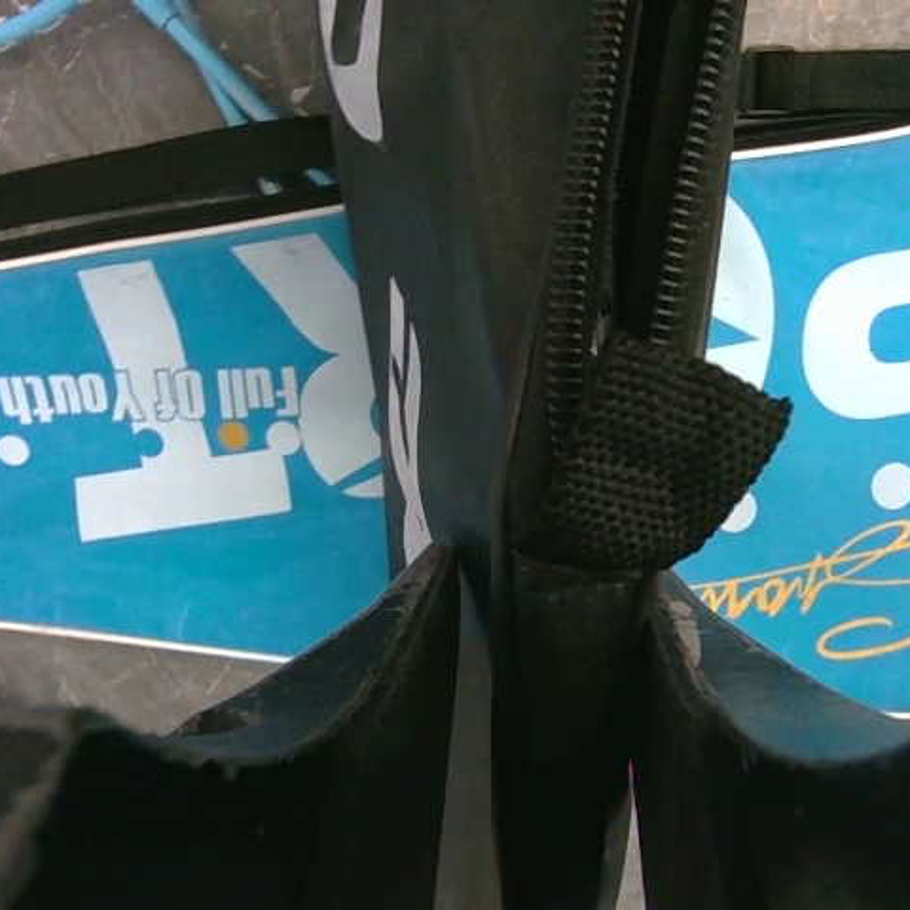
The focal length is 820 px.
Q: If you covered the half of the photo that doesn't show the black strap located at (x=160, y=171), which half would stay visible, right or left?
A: left
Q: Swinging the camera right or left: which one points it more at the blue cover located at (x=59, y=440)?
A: left
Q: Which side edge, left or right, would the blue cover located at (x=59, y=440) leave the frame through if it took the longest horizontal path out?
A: right
